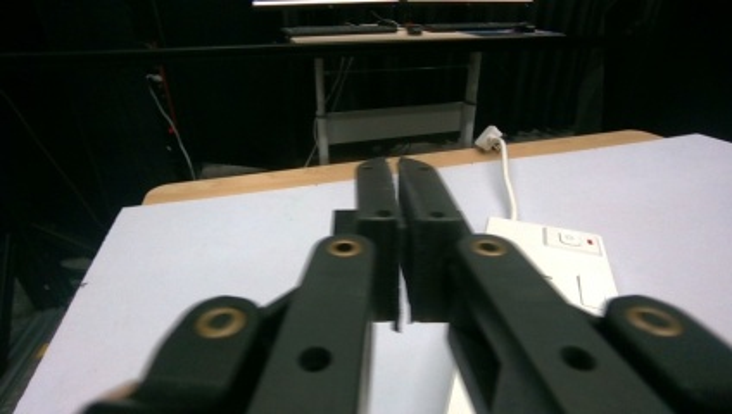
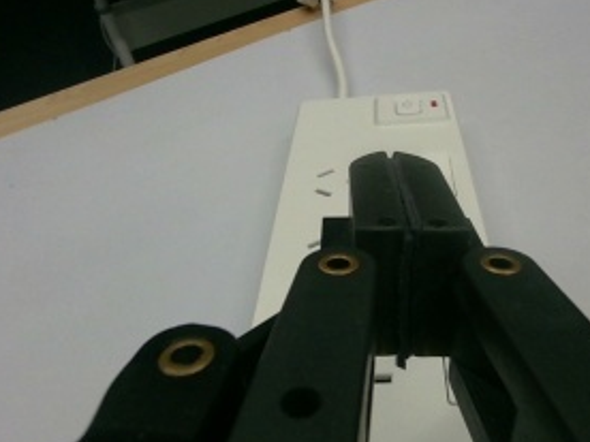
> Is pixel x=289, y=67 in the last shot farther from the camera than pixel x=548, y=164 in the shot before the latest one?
no
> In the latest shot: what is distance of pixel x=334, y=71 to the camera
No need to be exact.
approx. 36 cm
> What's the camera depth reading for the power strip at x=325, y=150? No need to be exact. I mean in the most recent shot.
approx. 24 cm
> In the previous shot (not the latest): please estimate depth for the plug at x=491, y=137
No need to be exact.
approx. 56 cm
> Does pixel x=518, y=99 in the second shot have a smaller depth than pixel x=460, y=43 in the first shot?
yes
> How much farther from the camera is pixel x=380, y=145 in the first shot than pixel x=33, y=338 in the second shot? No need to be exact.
189 cm
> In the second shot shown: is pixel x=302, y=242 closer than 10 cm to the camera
no
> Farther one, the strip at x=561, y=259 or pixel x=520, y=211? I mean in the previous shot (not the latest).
pixel x=520, y=211
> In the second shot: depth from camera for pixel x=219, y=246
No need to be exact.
approx. 24 cm
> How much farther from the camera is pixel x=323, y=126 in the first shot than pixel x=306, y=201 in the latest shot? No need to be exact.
170 cm
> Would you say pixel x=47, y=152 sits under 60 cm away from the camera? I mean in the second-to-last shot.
no
